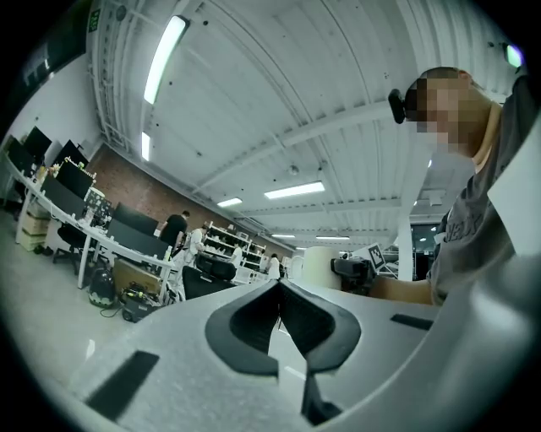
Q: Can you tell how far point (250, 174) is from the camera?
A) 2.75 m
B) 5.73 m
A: A
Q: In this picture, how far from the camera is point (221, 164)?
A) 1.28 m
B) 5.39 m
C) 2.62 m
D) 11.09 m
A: C
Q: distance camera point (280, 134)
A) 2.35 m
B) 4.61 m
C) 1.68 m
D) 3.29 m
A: C
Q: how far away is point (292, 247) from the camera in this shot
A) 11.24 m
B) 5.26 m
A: B
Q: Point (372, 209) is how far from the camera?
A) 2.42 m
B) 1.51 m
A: A
